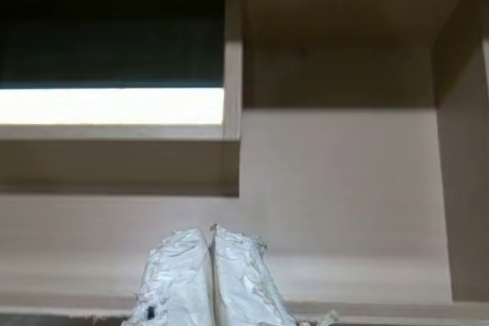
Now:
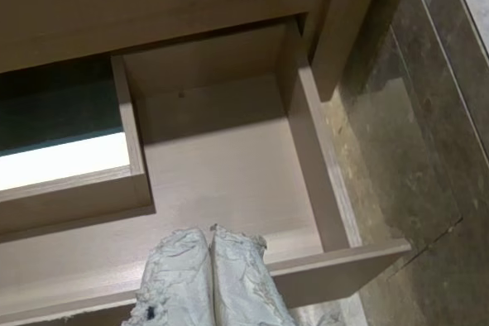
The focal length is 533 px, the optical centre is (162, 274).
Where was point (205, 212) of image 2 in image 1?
[303, 210]
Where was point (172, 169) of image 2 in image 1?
[273, 145]
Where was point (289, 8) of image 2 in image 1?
out of view
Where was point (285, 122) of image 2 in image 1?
[433, 116]
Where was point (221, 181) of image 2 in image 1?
[333, 174]
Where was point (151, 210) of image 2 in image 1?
[233, 193]
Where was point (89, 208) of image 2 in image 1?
[156, 173]
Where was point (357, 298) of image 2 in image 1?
out of view
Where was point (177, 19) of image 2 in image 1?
out of view
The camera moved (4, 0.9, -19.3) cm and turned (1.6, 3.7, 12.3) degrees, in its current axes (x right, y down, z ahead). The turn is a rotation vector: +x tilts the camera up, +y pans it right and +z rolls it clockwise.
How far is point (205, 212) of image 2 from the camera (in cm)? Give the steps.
In image 1: (303, 210)
Lens distortion: small
Without the rotation = (303, 210) rotated by (-1.6, -3.7, -12.3) degrees = (252, 201)
Disparity in x = 252 − 205 = 47 px
Pixels from centre = 252 − 162 = 90 px
Depth = (focal length × move right − pixels from centre × move ahead) ÷ disparity = (533 × 4 − 90 × (-19.3)) ÷ 47 = (2132 − (-1737)) ÷ 47 = 3869 ÷ 47 = 82.3 cm
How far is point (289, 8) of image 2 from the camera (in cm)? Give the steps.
In image 1: out of view, so can't triangulate
Depth ≈ 70.8 cm
